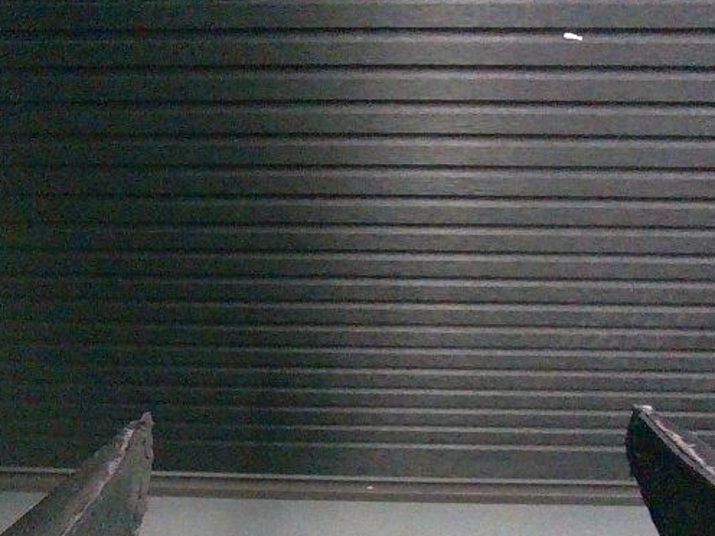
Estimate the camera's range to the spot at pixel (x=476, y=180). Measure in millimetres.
423

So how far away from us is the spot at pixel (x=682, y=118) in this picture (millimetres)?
406

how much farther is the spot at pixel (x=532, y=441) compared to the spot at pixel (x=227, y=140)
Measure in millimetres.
119

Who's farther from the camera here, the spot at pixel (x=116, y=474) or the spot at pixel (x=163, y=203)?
spot at pixel (x=163, y=203)

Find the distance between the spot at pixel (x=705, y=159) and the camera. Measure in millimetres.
419

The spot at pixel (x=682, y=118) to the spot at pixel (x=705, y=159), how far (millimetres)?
36

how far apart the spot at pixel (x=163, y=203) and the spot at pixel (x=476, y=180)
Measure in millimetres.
228

